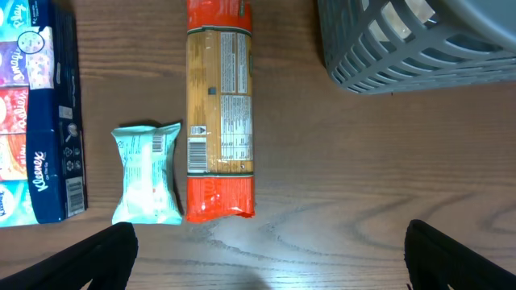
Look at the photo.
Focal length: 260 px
Operator: Which would be the incorrect pick if the instruction was 'take the one on the right in this view', the blue Kleenex tissue pack or the long orange-red packet located at (x=219, y=56)?
Robot: the blue Kleenex tissue pack
Operator: If the small teal packet located at (x=146, y=142) and the blue Kleenex tissue pack swapped places, which one would move leftward in the picture, the small teal packet located at (x=146, y=142) or the blue Kleenex tissue pack?
Robot: the small teal packet
Operator: Which side of the photo, bottom or top, should a crop start from so that the blue Kleenex tissue pack disappears before the long orange-red packet located at (x=219, y=56)?
Robot: bottom
Operator: If you covered the right half of this photo with your hand, would most of the small teal packet located at (x=146, y=142) still be visible?
Robot: yes
